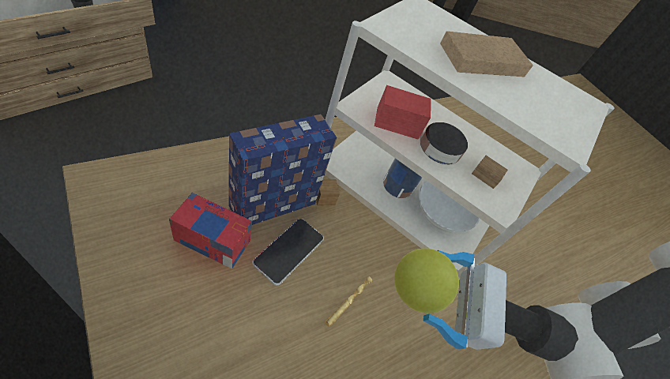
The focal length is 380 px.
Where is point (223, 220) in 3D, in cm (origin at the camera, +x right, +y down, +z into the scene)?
(-19.7, 5.5, 66.6)

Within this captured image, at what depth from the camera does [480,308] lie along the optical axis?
18.84 inches

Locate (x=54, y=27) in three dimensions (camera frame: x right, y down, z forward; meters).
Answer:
(-1.072, -0.622, 1.439)

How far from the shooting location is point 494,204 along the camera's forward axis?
68.0cm

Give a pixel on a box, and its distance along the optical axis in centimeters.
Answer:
[485, 54], 59.1 centimeters

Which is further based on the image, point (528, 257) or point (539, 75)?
point (528, 257)

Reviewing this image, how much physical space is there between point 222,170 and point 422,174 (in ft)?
1.41

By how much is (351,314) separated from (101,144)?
62.85 inches

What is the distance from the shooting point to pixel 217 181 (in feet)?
2.64

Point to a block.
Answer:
[403,112]

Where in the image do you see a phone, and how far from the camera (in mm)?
(287,252), 734 mm

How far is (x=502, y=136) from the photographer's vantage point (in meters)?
1.13

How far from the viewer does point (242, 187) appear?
64.0cm

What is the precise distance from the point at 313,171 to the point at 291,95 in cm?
165.0

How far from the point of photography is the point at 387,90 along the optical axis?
28.09 inches

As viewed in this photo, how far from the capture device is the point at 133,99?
1959mm

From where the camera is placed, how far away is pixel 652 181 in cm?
116.9

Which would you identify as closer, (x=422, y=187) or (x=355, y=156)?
(x=422, y=187)

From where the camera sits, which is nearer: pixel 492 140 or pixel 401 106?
pixel 401 106

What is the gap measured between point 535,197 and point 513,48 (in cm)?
51.4
